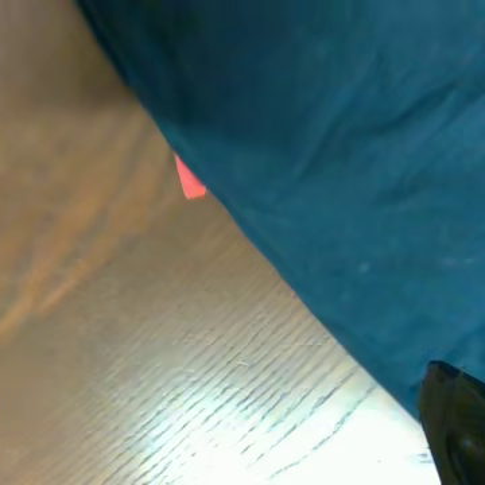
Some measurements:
For pointing straight at the navy garment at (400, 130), is the needed shift up or down in the camera frame?
Up.
Give the along-axis distance from the fingertip plane to the navy garment.
0.170 m.
does the tool need to go right to center on the navy garment
True or false?
True.
